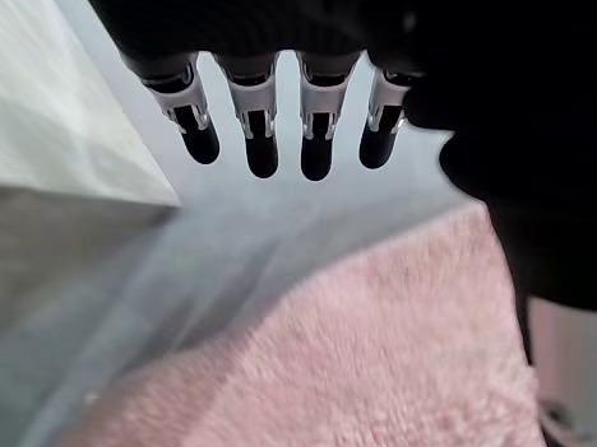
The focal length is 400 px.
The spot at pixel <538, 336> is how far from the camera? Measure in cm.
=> 7.6
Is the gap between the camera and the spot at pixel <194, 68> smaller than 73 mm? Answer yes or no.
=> no
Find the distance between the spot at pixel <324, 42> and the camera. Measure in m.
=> 0.083
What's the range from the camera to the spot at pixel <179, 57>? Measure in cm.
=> 9.3
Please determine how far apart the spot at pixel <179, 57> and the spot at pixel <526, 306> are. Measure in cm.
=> 9.0
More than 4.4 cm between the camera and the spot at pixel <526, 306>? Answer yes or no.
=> yes
